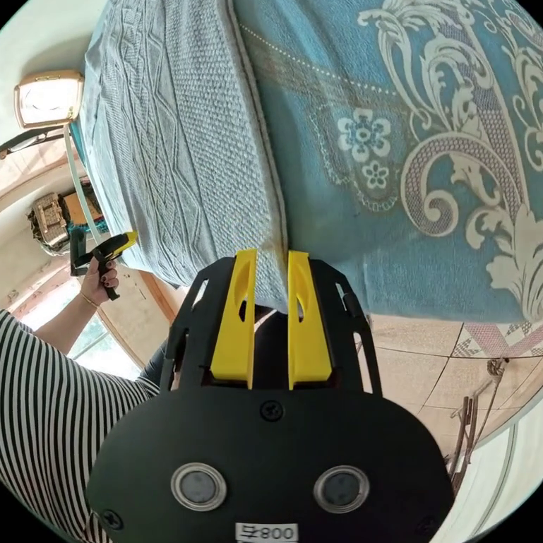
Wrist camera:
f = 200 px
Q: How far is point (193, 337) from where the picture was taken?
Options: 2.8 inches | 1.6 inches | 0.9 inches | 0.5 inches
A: 2.8 inches
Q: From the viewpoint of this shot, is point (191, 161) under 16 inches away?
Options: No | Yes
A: Yes
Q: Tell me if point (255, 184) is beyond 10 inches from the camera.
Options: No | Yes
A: No
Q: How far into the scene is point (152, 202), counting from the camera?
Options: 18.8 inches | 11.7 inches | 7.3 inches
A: 11.7 inches
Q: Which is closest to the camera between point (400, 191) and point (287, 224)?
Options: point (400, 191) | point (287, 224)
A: point (400, 191)
